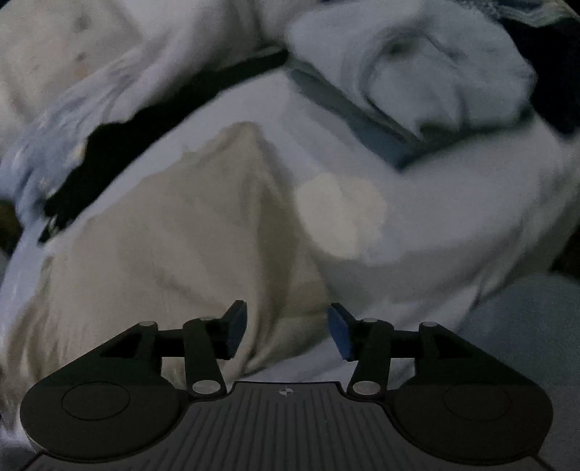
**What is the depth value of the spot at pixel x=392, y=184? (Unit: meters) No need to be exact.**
About 0.22 m

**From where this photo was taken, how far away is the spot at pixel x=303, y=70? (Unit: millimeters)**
About 384 mm

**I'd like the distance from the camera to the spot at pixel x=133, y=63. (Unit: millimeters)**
About 694 mm

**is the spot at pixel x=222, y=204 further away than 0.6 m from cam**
No

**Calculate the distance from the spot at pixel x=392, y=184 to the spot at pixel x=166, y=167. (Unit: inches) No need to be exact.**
About 14 in

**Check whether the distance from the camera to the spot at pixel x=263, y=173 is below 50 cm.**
Yes

